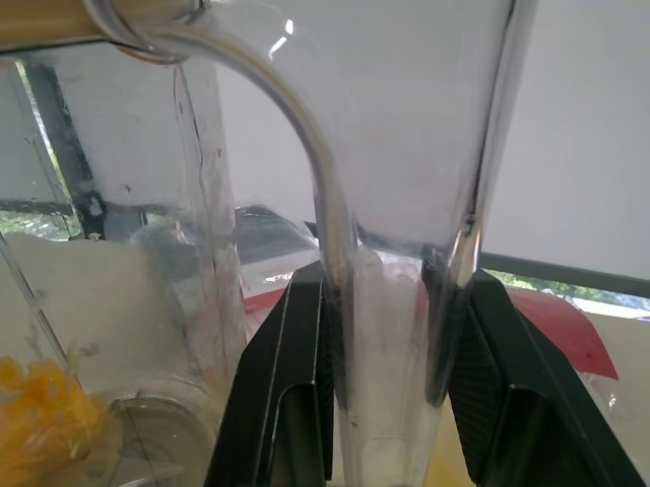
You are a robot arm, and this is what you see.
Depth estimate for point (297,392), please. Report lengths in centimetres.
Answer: About 6.2 cm
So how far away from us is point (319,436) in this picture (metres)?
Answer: About 0.072 m
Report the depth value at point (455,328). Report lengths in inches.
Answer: About 2.8 in
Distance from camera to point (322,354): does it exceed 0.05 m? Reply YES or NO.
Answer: YES
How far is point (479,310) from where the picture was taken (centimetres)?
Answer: About 6.7 cm
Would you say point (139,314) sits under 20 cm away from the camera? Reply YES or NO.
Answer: YES
